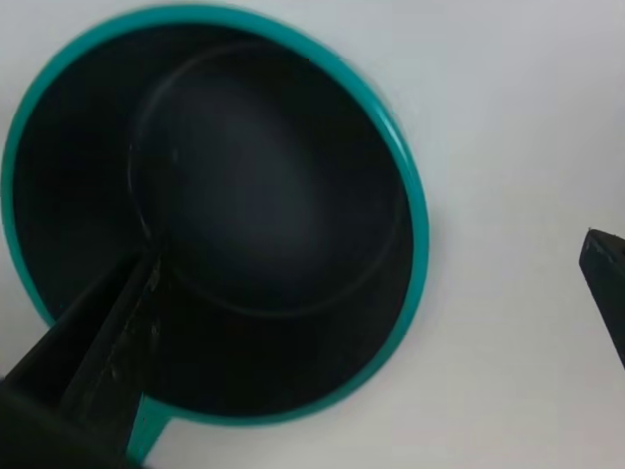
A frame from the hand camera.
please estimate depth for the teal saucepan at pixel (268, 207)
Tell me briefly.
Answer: The distance from the camera to the teal saucepan at pixel (268, 207) is 20.8 cm.
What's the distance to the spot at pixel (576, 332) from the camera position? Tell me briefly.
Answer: Along the camera's viewing axis, the spot at pixel (576, 332) is 19.9 cm out.
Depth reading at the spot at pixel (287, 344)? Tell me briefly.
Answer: The distance between the lens and the spot at pixel (287, 344) is 20.3 cm.
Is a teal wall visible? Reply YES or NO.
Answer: NO
